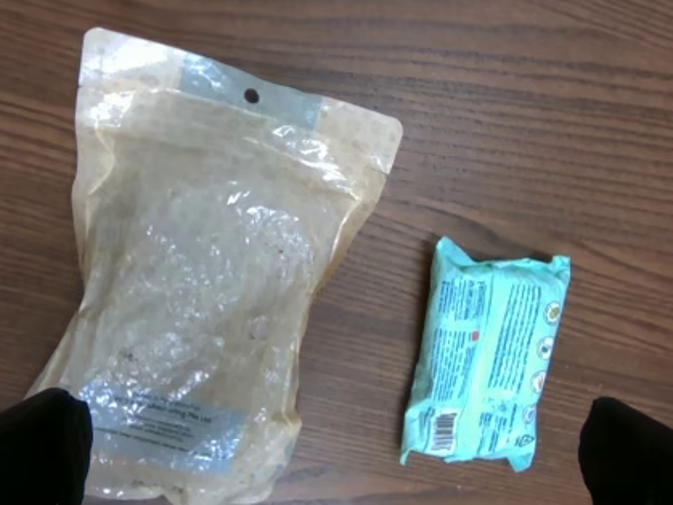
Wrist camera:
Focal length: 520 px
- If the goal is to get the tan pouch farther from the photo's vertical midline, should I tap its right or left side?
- Right.
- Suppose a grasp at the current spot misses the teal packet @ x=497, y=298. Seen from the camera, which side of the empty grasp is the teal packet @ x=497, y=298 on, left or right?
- Right.
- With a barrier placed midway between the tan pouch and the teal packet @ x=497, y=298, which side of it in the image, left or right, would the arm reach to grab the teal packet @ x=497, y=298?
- Right.
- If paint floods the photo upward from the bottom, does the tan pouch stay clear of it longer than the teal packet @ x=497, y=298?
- Yes.
